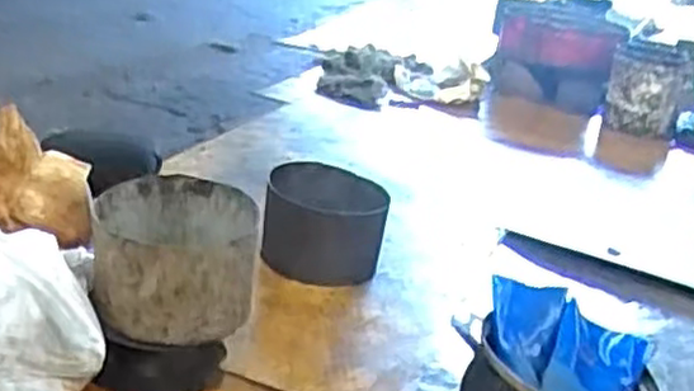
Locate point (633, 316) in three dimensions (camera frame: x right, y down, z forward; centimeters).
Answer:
(62.8, 26.6, 197.1)

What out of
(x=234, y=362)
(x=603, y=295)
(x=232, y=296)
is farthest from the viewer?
(x=603, y=295)

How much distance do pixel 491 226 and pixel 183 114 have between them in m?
0.981

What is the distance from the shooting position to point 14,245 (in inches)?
49.77

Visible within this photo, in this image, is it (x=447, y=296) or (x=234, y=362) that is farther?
(x=447, y=296)

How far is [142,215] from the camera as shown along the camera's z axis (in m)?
1.468

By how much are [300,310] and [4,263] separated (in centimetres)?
65.3

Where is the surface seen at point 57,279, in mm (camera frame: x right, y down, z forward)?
(-442, 130, 1280)

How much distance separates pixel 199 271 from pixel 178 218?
0.207m

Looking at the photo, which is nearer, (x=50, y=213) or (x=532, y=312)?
(x=532, y=312)

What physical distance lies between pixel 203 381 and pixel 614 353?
0.677 m

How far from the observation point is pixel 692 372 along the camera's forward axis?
1759mm

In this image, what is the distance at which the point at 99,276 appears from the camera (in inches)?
52.94

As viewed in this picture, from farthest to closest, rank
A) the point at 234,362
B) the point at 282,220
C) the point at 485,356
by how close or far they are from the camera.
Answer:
the point at 282,220, the point at 234,362, the point at 485,356

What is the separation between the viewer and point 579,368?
3.778 ft

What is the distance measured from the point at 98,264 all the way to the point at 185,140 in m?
1.244

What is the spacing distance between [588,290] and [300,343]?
30.00 inches

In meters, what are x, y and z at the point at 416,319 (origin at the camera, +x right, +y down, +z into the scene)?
(0.141, 0.254, 1.799)

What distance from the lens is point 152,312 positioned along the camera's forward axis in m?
1.323

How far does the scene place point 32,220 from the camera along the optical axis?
140.0cm

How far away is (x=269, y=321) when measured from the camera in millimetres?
1660

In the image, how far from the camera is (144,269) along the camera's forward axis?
4.294 feet

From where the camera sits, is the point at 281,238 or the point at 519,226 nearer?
the point at 281,238
